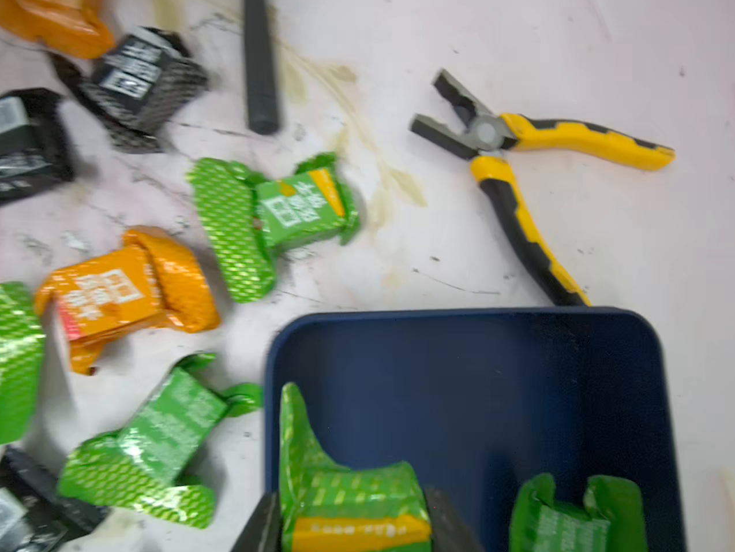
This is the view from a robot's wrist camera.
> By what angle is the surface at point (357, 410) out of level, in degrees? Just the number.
1
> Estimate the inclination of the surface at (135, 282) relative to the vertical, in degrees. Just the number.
85
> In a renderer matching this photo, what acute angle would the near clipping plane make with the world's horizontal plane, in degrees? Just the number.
16
